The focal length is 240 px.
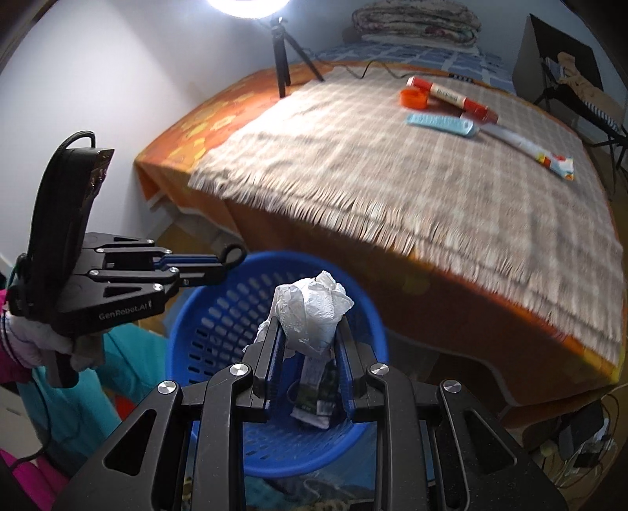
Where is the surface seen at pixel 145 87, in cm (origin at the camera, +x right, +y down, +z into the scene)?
(-55.0, -58.3, 51.2)

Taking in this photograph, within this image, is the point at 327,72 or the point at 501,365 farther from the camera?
the point at 327,72

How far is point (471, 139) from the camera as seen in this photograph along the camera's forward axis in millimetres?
247

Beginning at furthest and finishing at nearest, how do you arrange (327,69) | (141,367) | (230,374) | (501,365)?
(327,69), (141,367), (501,365), (230,374)

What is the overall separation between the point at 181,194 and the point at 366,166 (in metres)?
0.485

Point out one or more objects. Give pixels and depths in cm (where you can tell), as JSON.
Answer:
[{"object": "crumpled white tissue", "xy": [312, 315], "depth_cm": 10.9}, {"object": "red box", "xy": [451, 96], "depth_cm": 24.8}, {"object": "bed", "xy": [393, 165], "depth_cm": 24.5}, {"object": "white wrapper", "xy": [530, 151]}, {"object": "orange cap", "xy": [413, 97], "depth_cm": 29.5}, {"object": "tripod", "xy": [280, 51]}]

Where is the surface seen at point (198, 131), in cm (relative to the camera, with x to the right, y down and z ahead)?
(-28.0, -32.9, 50.1)

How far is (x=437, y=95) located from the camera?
10.49 inches

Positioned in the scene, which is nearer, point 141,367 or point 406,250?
point 406,250

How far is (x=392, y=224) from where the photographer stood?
0.207 meters

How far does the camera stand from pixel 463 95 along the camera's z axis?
1.066 ft

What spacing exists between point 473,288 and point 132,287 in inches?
9.69

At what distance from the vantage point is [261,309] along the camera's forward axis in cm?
37.0

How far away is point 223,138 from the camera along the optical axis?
1.342ft

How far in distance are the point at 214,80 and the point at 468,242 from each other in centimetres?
99.9

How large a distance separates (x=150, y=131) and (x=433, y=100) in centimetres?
84.2

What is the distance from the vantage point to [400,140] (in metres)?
0.266

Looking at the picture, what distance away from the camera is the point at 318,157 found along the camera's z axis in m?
0.282
